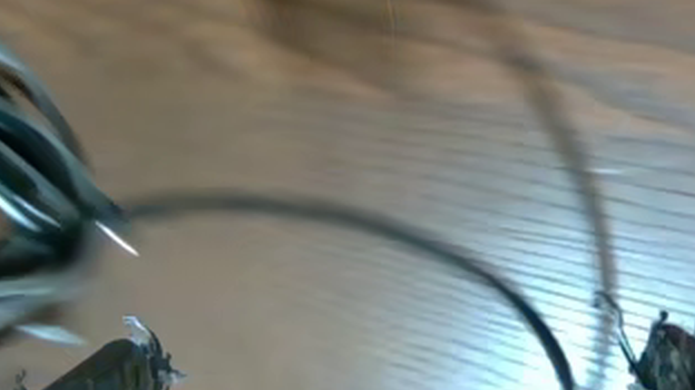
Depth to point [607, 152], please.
Somewhere near 20.9 cm.

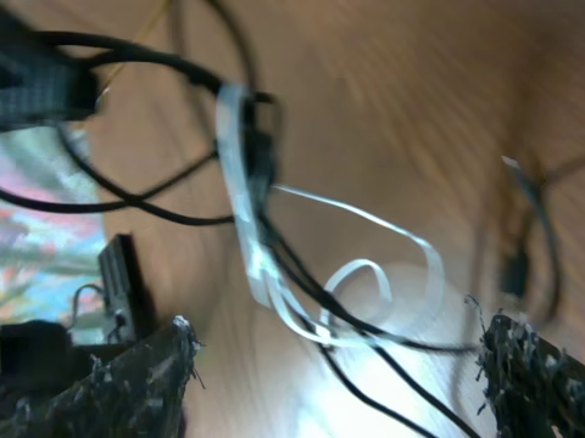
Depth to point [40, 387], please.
Somewhere near 42.2 cm.

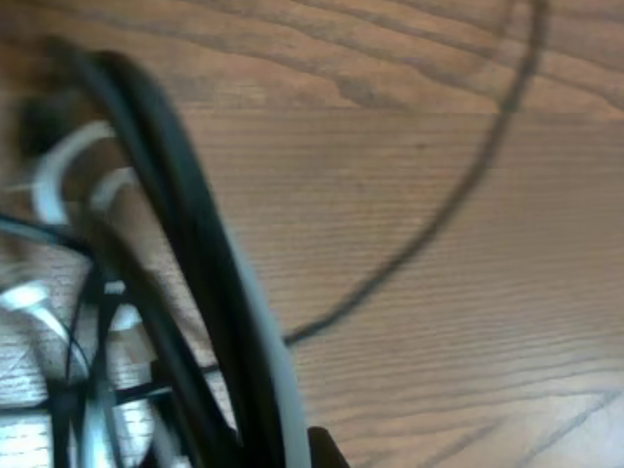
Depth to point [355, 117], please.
Somewhere near 26.0 cm.

